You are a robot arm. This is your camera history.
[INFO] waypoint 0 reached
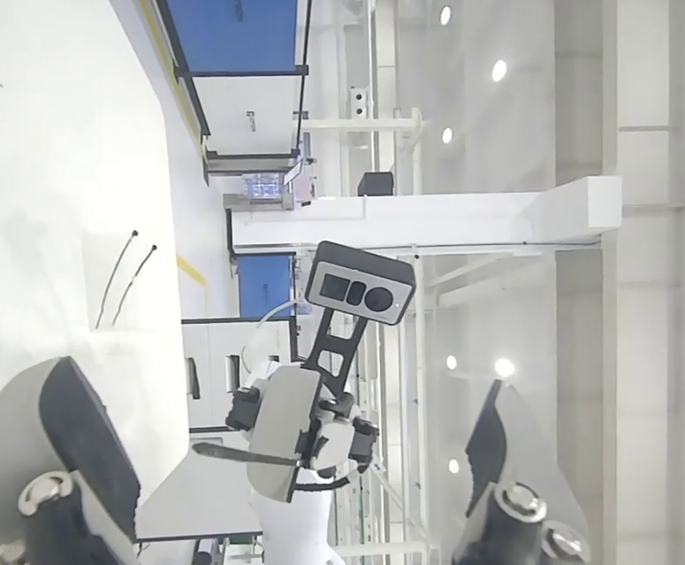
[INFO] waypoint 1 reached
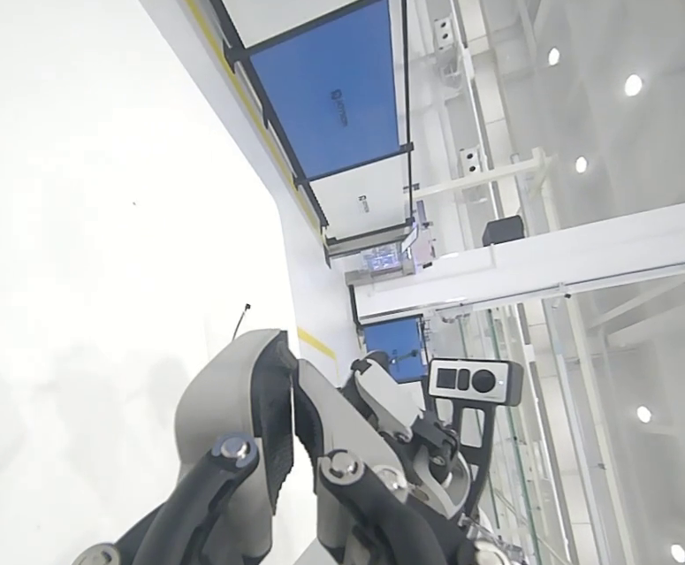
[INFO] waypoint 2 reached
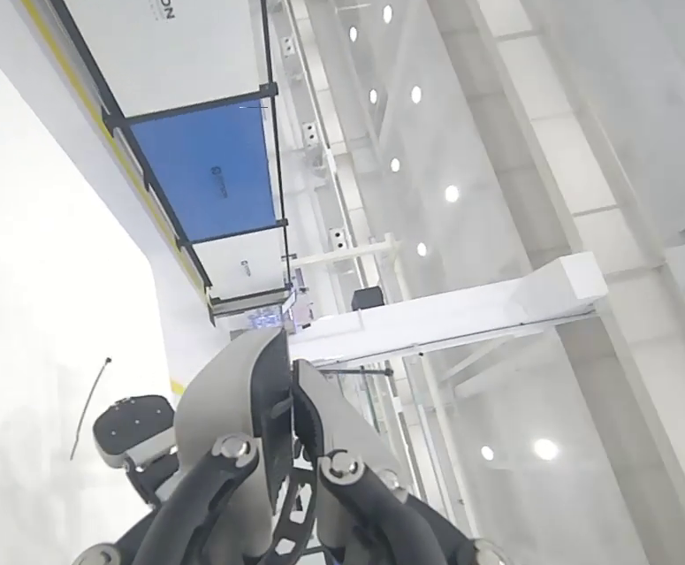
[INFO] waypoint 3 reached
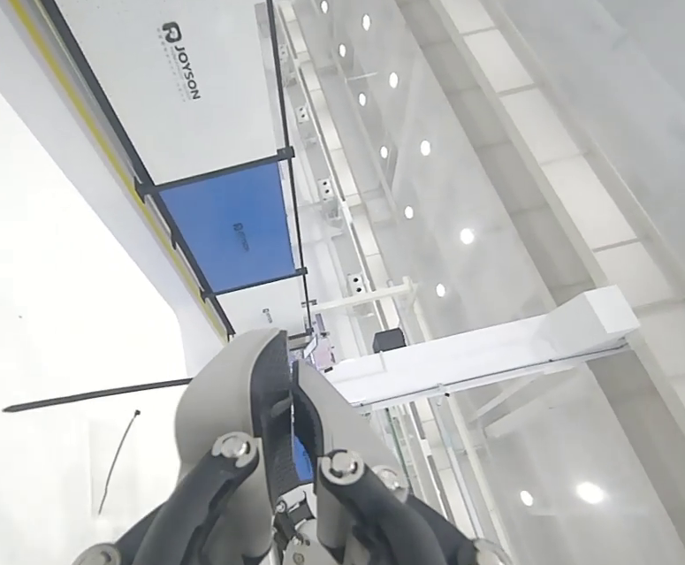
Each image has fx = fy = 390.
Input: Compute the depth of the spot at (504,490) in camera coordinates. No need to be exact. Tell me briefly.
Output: 4.1 m, roughly.
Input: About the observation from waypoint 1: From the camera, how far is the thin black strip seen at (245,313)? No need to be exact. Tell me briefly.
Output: 0.5 m from the camera.
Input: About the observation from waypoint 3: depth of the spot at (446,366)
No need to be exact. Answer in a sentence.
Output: Its depth is about 3.0 m.
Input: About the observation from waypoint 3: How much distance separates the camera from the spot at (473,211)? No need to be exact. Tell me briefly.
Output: 4.1 m, roughly.
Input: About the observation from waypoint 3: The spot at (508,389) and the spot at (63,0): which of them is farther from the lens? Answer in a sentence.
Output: The spot at (508,389) sits farther back.
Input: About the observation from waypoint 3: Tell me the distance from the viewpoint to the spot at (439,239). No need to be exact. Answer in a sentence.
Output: The depth is 4.6 m.
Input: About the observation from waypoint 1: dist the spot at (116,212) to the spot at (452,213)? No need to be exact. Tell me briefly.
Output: 4.4 m
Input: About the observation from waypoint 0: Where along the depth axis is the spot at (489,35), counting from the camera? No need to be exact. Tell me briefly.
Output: About 4.0 m.
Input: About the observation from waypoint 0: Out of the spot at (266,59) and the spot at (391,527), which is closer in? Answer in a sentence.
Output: The spot at (266,59) is in front.
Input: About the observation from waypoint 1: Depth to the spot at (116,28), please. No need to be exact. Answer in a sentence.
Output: The camera is 0.3 m from the spot at (116,28).
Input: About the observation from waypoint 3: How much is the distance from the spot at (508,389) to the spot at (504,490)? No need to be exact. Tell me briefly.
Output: approx 1.1 m
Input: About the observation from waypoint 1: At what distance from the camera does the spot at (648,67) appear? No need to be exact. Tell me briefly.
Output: Maybe 3.5 m.
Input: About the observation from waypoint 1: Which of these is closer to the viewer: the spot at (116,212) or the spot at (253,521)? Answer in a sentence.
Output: The nearer one is the spot at (253,521).
